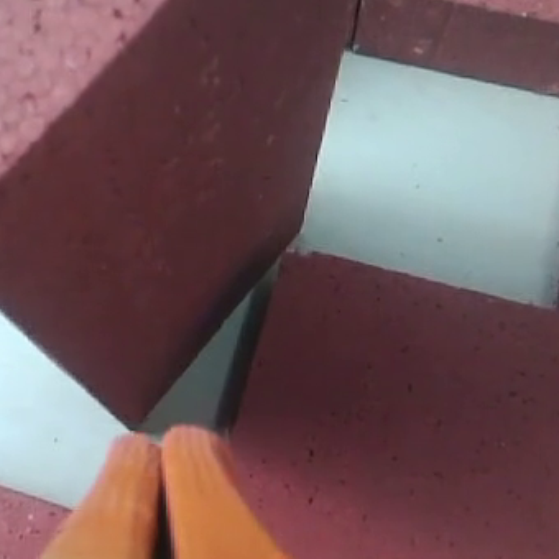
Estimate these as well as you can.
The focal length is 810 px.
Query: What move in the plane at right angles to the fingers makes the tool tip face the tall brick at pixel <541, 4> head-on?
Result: Right 16 cm / up 6 cm
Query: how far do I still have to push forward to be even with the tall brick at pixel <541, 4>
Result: 25 cm
